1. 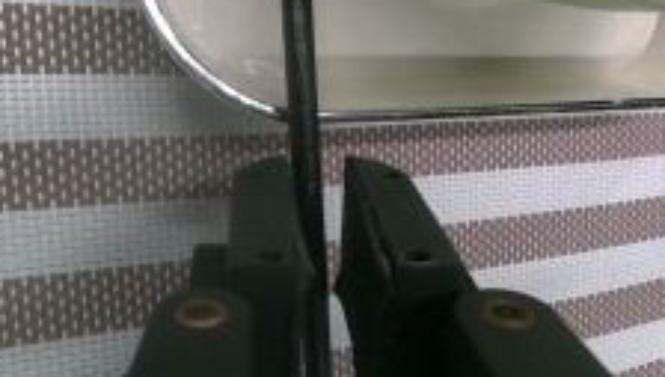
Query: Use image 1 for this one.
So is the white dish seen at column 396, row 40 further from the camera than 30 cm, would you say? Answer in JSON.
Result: {"value": false}
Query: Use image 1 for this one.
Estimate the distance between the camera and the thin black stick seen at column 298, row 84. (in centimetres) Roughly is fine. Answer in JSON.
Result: {"value_cm": 9}
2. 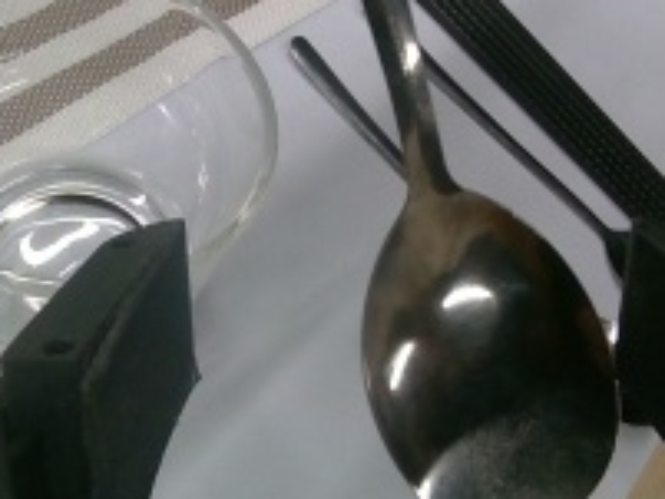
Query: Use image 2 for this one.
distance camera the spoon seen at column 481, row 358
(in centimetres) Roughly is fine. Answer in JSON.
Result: {"value_cm": 10}
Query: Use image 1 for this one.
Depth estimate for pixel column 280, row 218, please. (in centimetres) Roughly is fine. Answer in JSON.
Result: {"value_cm": 8}
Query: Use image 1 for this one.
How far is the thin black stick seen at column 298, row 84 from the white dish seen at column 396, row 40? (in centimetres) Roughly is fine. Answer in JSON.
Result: {"value_cm": 5}
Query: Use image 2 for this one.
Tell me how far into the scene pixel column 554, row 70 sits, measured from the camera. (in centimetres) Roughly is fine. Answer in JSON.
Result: {"value_cm": 31}
